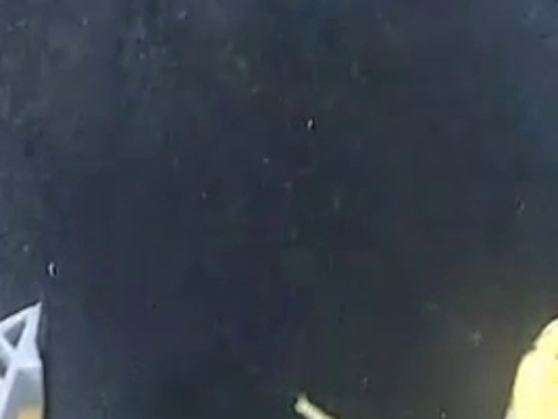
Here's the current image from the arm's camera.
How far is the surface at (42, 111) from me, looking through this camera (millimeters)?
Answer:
149 mm
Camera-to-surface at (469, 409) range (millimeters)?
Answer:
162 mm
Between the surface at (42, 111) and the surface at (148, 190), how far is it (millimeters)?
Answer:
21 mm
